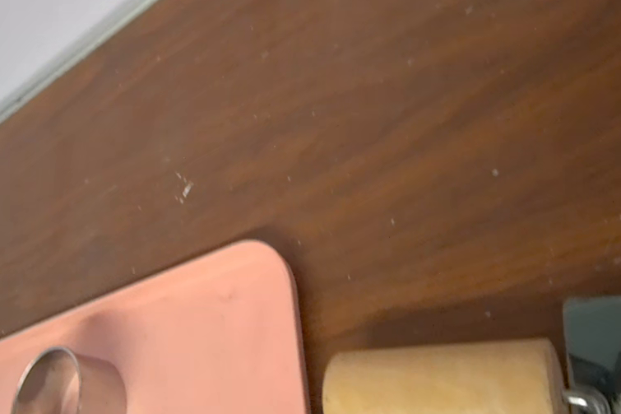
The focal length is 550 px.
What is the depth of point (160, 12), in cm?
50.3
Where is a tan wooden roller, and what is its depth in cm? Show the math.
Location: (469, 399)
Edge pixels: (322, 398), (563, 398)
Size in pixels = 563 − 322 = 241 px
Real size ≈ 9.9 cm
Depth = focal length × real size ÷ size in pixels = 550 × 9.9 ÷ 241 = 22.6 cm
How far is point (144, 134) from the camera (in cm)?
45.6
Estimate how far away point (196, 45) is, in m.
0.457
